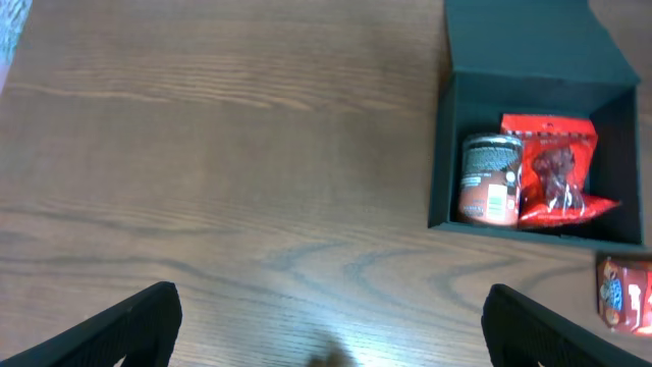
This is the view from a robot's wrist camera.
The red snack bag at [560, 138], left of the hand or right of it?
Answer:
Right, judging by the image.
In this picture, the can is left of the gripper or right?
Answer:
My answer: right.
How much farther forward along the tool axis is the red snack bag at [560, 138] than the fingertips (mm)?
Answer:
Around 312 mm forward.
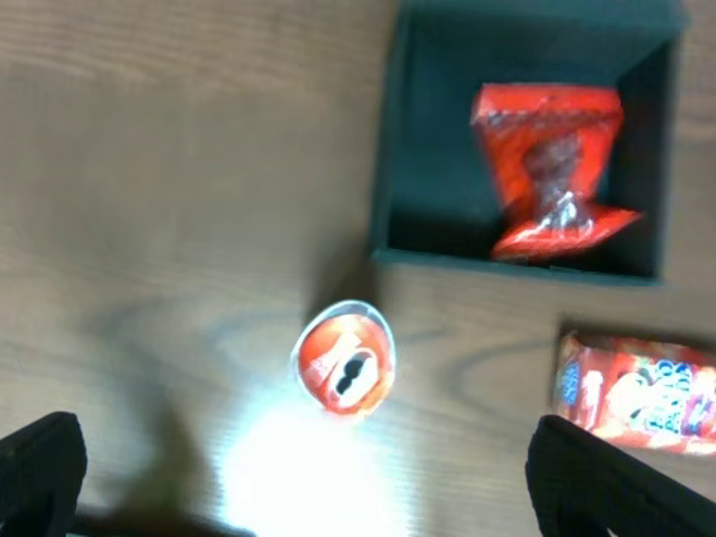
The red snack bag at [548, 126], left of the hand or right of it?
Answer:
Right, judging by the image.
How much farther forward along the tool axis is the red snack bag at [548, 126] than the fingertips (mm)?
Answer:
Around 315 mm forward.
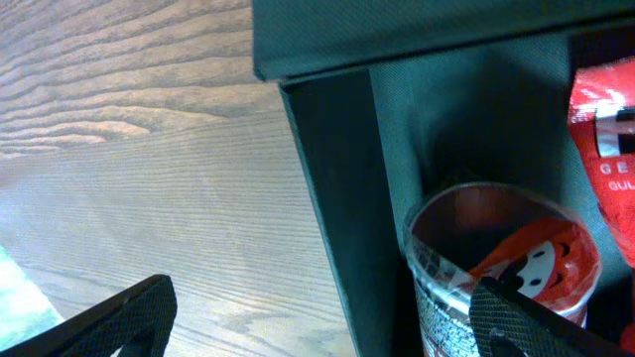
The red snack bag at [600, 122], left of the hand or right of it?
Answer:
Right, judging by the image.
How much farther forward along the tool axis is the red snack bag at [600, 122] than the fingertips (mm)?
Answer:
Around 39 mm forward.
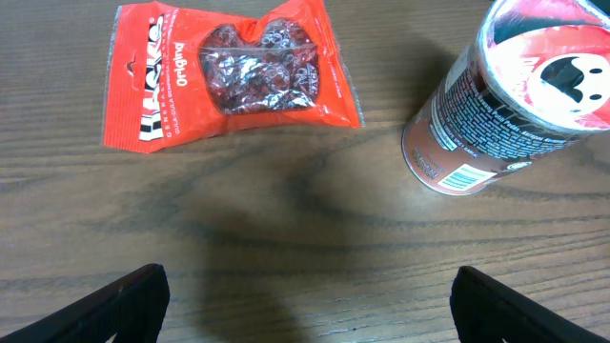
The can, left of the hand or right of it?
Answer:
Right, judging by the image.
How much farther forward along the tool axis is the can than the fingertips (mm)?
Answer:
Around 47 mm forward.
